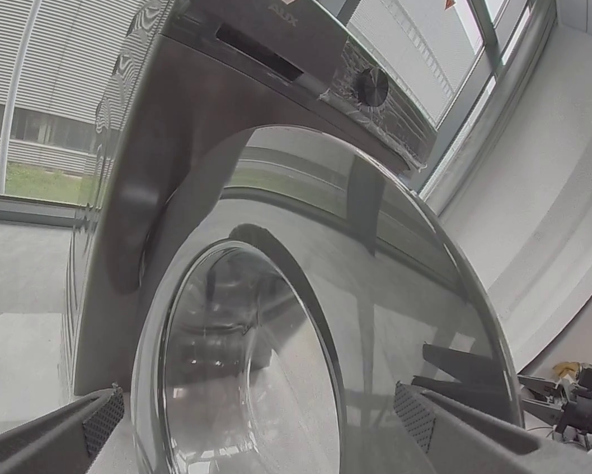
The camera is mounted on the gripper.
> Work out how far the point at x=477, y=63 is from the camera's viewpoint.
About 184.7 centimetres.
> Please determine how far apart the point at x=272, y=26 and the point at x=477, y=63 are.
About 237.5 centimetres.
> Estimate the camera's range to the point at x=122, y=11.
About 65.9 centimetres.
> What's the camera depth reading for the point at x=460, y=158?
About 216.3 centimetres.
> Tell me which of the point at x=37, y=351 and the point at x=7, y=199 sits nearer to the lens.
The point at x=37, y=351.
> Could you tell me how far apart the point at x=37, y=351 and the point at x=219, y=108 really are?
About 70.5 centimetres.
